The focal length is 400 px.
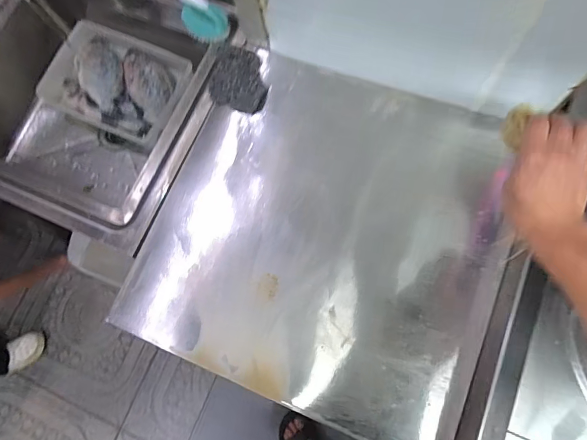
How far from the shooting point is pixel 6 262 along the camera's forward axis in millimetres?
1530

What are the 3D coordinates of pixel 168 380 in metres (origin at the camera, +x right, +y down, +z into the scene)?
(-0.445, 0.570, 1.411)

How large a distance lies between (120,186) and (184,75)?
1.039 feet

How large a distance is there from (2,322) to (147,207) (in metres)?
1.192

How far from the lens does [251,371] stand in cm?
65.6

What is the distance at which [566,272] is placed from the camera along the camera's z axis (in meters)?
0.391

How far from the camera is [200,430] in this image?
137.5 centimetres

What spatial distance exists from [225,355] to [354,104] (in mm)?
495

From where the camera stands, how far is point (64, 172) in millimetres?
1002

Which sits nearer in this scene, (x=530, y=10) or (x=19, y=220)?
(x=530, y=10)

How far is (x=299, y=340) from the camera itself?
0.666 m

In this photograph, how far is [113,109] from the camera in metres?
0.956

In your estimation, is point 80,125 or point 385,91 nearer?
point 385,91

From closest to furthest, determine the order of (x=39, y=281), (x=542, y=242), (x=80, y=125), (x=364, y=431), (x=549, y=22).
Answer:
(x=542, y=242), (x=364, y=431), (x=549, y=22), (x=80, y=125), (x=39, y=281)

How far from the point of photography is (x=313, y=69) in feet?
2.504

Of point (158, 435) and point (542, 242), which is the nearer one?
point (542, 242)

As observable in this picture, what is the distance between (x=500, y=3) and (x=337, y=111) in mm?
458

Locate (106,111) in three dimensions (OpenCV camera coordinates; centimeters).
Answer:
(-44.9, -26.1, 95.3)

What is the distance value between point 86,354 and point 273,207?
3.798 ft

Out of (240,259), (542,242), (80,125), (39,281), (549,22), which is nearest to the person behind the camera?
(542,242)

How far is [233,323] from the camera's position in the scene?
2.229 ft

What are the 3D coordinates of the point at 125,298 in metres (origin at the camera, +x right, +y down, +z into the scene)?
(-0.298, 0.140, 0.705)

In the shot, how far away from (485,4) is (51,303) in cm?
169.6
